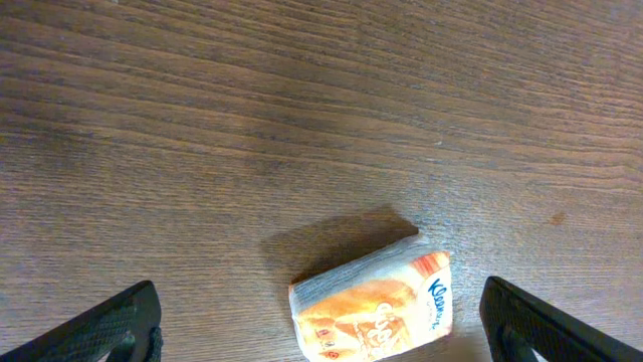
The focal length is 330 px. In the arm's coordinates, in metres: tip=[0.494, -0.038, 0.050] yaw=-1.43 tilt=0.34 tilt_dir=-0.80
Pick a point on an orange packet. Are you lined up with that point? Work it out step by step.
Orange packet: at (377, 306)
Spot straight below the gripper: (284, 224)
Offset right in the image ~ 0.036 m
Offset up in the image ~ -0.031 m
Image right, in the arm's axes = (cos(yaw), sin(yaw)) = (cos(-1.43), sin(-1.43)) = (0.140, -0.990)
Image up, in the arm's axes = (-sin(yaw), cos(yaw)) = (0.990, 0.140)
Move = offset right * image right + offset up * image up = 0.036 * (0.140, -0.990) + (-0.031) * (0.990, 0.140) = (-0.026, -0.040) m
New position = tip + move = (0.494, -0.038) + (-0.026, -0.040) = (0.468, -0.078) m
Distance to move = sqrt((-0.026)**2 + (-0.040)**2) = 0.048 m
Lined up (within 0.02 m)? 0.048 >= 0.02, so no
